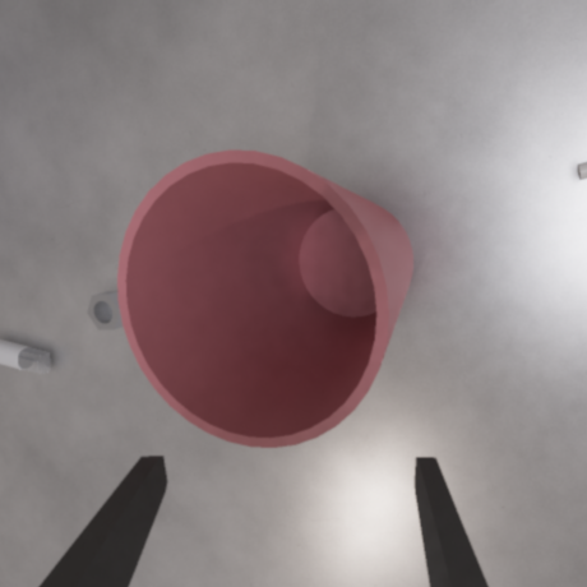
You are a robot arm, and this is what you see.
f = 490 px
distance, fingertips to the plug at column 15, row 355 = 26.3 cm
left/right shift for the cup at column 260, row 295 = Left: 2.3 cm
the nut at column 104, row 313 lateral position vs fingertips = Left: 12.1 cm
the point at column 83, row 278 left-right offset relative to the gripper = Left: 13.5 cm
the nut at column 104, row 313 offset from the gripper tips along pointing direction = 17.2 cm
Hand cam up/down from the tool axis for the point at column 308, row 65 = Up
